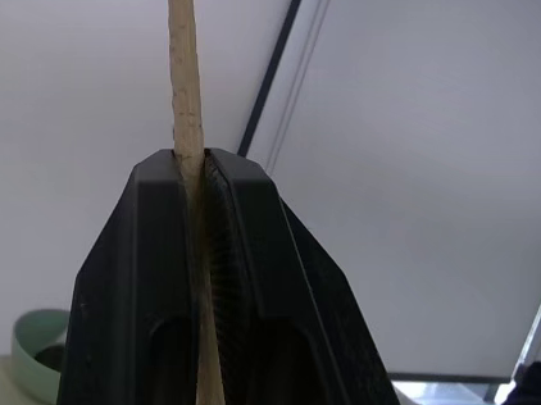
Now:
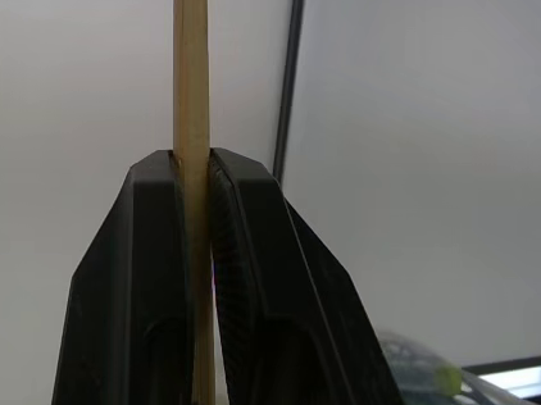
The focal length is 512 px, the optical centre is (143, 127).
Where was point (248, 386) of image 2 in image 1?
on the gripper
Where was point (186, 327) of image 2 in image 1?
on the gripper
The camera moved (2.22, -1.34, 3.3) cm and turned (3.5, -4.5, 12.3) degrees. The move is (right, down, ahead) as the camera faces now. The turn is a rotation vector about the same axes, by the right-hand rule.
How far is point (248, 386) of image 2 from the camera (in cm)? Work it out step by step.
Same point in image 1: it moves with the camera, so can't triangulate
Estimated depth ≈ 6.5 cm
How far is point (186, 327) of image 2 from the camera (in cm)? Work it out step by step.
Same point in image 1: it moves with the camera, so can't triangulate
Estimated depth ≈ 5.9 cm
